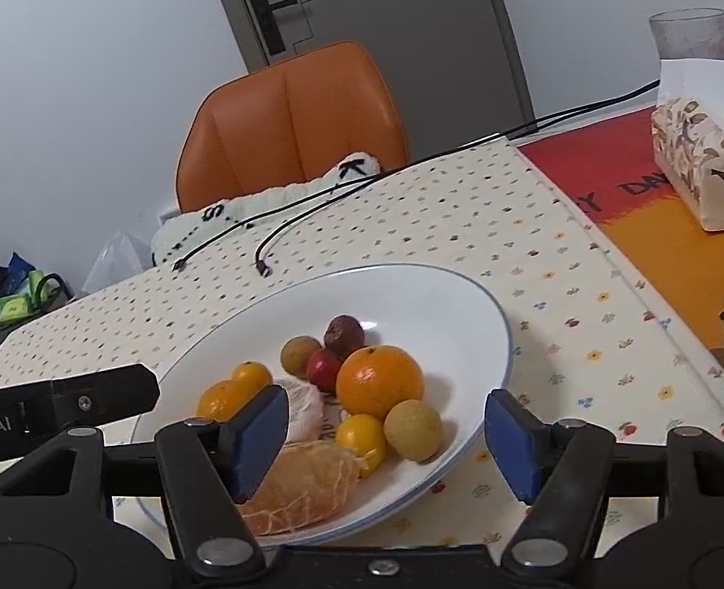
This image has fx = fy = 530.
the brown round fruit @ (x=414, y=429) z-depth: 0.225 m
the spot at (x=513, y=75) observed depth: 1.703 m
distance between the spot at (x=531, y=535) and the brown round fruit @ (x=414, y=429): 0.166 m
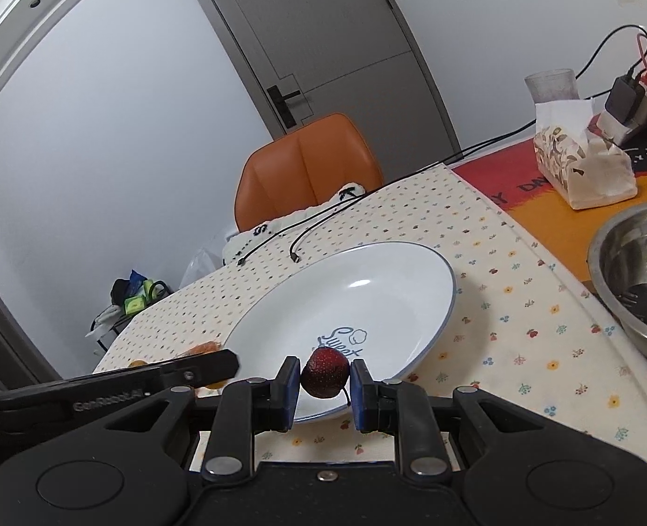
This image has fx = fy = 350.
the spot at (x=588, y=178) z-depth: 0.265 m
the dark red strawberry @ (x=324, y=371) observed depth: 0.126 m
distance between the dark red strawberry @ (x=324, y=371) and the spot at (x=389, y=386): 0.035 m
